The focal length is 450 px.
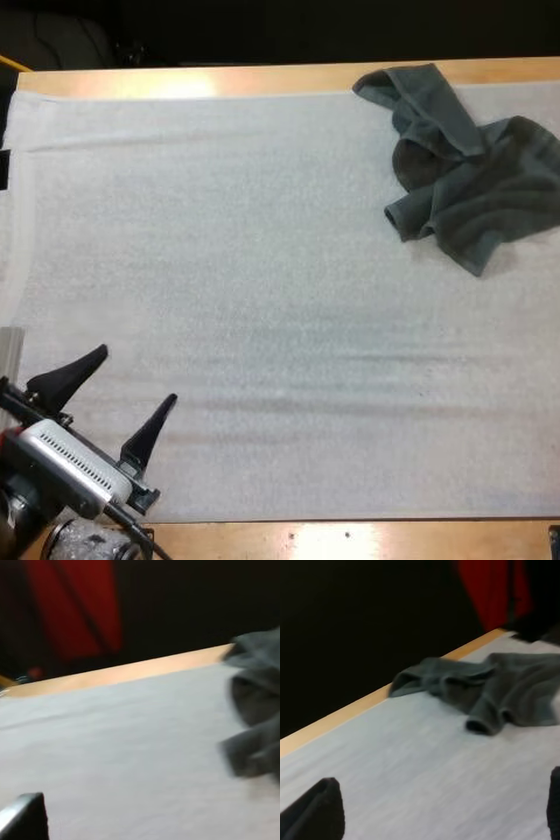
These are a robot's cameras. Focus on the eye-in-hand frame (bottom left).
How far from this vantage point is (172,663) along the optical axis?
82.1 cm

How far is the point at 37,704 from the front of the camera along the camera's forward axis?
877 mm

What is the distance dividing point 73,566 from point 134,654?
32.5 cm

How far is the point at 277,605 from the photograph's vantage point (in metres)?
1.184

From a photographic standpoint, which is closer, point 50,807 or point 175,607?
point 50,807

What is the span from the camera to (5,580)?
1.329 meters

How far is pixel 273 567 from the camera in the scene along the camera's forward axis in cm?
112.9

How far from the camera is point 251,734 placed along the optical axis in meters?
0.572

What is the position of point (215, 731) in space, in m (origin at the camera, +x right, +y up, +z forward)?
(0.107, -0.045, 0.638)

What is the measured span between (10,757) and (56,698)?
0.485 ft

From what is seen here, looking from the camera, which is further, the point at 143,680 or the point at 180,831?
the point at 143,680

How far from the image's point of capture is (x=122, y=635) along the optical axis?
143.2cm

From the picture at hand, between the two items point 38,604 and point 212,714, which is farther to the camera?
point 38,604

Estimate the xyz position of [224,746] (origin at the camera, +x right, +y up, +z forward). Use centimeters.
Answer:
(10.9, -5.9, 57.7)

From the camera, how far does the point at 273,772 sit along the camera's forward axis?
53.4 cm

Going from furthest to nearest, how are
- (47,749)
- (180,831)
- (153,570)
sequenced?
(153,570)
(47,749)
(180,831)

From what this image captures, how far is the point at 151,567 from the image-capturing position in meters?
1.254

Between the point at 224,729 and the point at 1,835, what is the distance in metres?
0.569

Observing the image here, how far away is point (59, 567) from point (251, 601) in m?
0.550

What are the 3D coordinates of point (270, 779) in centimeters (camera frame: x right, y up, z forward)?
(15.6, -9.5, 53.2)

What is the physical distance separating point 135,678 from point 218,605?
52.5cm

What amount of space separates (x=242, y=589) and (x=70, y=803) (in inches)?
31.43

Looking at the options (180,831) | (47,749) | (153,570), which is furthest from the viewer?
(153,570)
